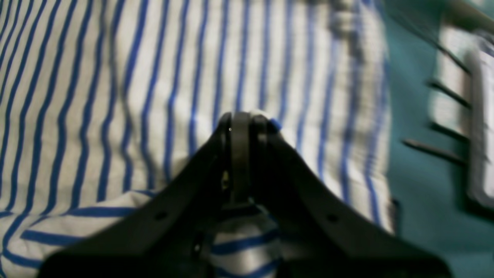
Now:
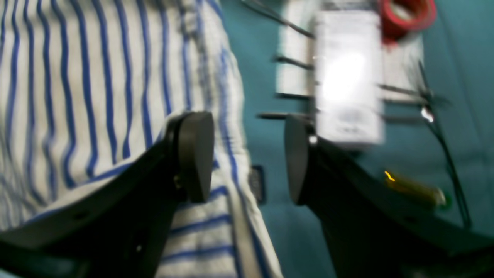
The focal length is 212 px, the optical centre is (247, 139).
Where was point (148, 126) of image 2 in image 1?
[279, 119]
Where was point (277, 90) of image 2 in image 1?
[429, 119]
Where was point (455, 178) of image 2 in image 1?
out of view
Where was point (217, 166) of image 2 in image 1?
[348, 184]
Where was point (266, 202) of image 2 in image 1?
hidden
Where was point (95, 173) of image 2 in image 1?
hidden
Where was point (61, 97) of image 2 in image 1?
[190, 64]
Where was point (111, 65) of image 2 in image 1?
[250, 45]
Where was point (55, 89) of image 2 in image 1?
[186, 55]
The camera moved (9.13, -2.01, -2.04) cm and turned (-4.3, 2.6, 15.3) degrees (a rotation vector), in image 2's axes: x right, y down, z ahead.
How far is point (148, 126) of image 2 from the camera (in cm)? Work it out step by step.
Match in image 1: (279, 119)
Lens distortion: small
Corrected for the turn = (279, 119) rotated by (4.3, -2.6, -15.3) degrees = (261, 97)
Disparity in x = 261 - 148 = 113 px
Pixels from centre = 261 - 247 = 14 px
Depth = (focal length * move right - pixels from centre * move ahead) / disparity = (212 * 9.13 - 14 * (-2.04)) / 113 = (1935.56 - (-28.56)) / 113 = 1964.12 / 113 = 17.4 cm
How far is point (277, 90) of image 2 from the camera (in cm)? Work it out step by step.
Match in image 1: (429, 119)
Lens distortion: small
Corrected for the turn = (429, 119) rotated by (4.3, -2.6, -15.3) degrees = (403, 59)
Disparity in x = 403 - 277 = 126 px
Pixels from centre = 403 - 247 = 156 px
Depth = (focal length * move right - pixels from centre * move ahead) / disparity = (212 * 9.13 - 156 * (-2.04)) / 126 = (1935.56 - (-318.24)) / 126 = 2253.8 / 126 = 17.9 cm
